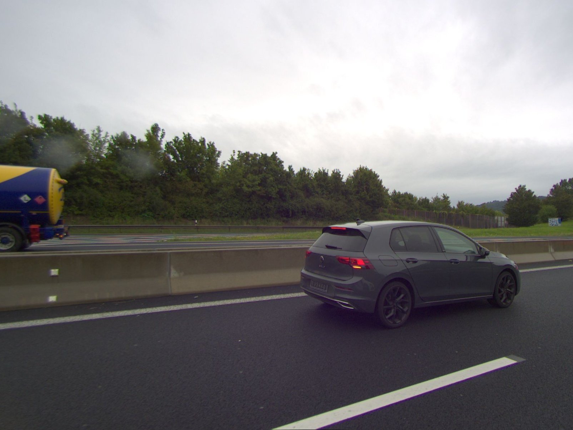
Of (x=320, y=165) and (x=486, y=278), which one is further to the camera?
(x=320, y=165)

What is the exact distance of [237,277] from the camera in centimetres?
739

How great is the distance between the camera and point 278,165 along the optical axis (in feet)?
182

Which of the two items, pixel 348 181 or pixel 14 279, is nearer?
pixel 14 279

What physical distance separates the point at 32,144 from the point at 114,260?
125 ft

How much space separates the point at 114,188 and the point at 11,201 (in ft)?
91.9

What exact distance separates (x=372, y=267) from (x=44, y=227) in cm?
1499

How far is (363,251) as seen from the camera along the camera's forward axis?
4.64 meters

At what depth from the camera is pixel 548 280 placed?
326 inches

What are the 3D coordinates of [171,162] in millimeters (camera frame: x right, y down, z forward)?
(-14690, -6435, 46530)

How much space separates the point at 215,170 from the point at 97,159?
47.7ft

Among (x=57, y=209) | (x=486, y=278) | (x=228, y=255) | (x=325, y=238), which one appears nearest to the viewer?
(x=325, y=238)

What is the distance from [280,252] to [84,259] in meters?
3.76

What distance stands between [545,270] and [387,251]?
8.21 meters

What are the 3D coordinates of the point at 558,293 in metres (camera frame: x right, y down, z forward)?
(5.58, 1.54, 6.85)

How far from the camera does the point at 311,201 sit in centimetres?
5748

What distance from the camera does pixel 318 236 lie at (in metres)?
4.55

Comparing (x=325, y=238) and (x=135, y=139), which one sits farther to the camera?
(x=135, y=139)

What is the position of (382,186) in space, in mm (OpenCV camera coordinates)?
(18955, -5498, 68555)

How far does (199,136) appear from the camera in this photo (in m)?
50.4

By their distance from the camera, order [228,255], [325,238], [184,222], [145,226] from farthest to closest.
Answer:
1. [184,222]
2. [145,226]
3. [228,255]
4. [325,238]

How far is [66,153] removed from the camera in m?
39.8

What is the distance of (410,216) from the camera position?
254ft
